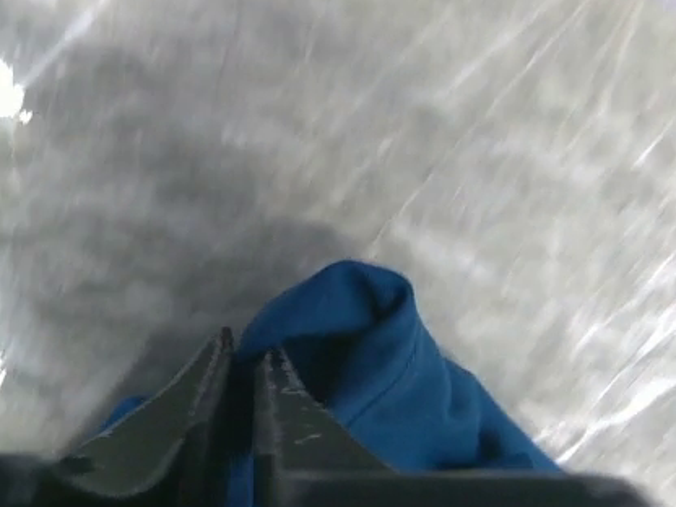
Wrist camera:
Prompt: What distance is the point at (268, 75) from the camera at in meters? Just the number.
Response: 0.171

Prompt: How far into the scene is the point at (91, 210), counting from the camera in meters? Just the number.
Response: 0.161

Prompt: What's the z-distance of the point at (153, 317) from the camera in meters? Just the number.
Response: 0.174

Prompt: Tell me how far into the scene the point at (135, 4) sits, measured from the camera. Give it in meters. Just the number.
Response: 0.155

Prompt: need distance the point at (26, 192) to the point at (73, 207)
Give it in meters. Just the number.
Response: 0.012

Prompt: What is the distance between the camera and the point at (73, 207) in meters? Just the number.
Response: 0.160

